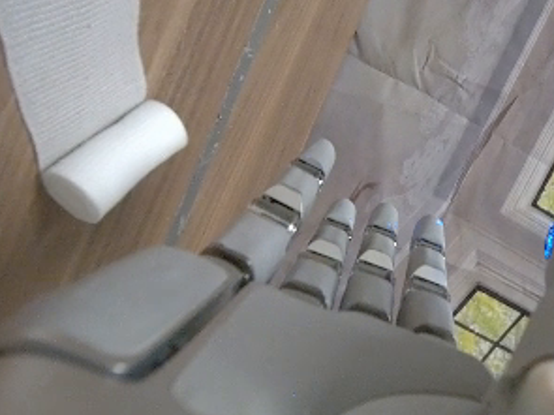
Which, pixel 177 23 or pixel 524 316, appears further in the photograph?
pixel 524 316

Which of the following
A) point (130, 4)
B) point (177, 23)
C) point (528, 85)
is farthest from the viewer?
point (528, 85)

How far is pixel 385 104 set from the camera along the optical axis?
20.14 inches

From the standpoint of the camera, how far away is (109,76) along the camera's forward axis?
189mm

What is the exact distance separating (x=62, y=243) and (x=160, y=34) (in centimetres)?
9.4

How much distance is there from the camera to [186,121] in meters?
0.260

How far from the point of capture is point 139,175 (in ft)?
0.644

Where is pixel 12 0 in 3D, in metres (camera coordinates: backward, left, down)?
(-0.144, 0.070, -0.054)

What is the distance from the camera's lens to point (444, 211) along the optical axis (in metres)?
0.494

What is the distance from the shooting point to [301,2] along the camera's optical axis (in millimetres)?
327

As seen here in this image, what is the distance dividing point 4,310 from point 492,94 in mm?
482

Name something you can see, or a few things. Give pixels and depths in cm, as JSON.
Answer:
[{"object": "roll", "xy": [115, 164], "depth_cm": 18.8}]

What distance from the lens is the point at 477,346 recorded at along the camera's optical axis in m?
0.500

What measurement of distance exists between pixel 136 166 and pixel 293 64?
0.712 ft

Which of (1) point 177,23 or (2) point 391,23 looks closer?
(1) point 177,23

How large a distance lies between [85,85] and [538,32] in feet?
1.600

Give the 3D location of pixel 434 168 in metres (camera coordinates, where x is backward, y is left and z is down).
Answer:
(-0.494, -0.197, -0.046)

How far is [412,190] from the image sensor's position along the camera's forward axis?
0.504 m
